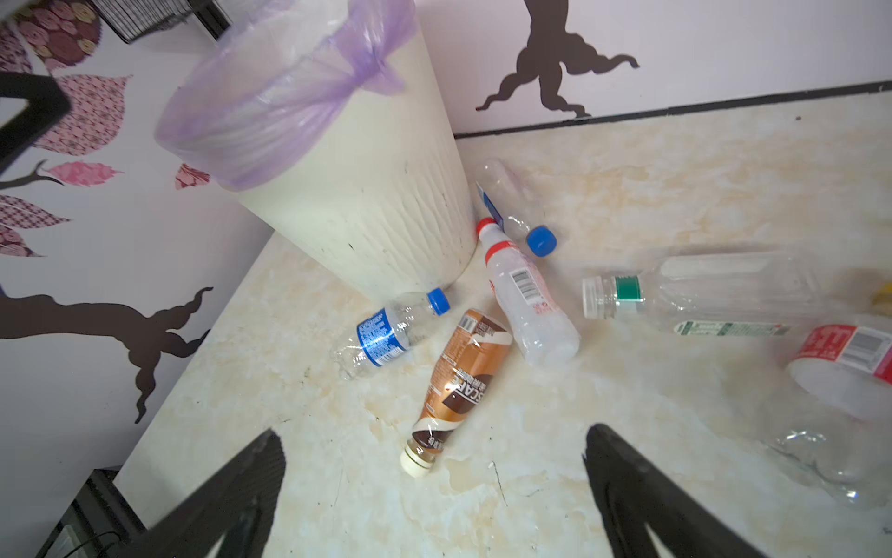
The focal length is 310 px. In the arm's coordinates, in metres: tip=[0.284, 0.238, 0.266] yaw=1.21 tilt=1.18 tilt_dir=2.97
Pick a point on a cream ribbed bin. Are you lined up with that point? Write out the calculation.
Cream ribbed bin: at (377, 202)
Where the gripper would land if it went straight down: (544, 498)
Gap right in the image ≈ -0.081 m
Gap up in the image ≈ 0.203 m
Image right, in the arm's axes = (cos(yaw), sin(yaw)) = (cos(1.21), sin(1.21)) = (0.353, 0.936)
Image up, in the arm's axes = (-sin(yaw), cos(yaw)) = (-0.936, 0.353)
Move = gap right × image right + gap up × image up = -0.081 × (0.353, 0.936) + 0.203 × (-0.936, 0.353) = (-0.219, -0.004) m
Goal = tip + move = (0.284, 0.238) + (-0.219, -0.004) = (0.065, 0.234) m
Length of the move = √((-0.219)² + (-0.004)²) = 0.219 m
Lined up (within 0.02 m)? 0.219 ≥ 0.02, so no
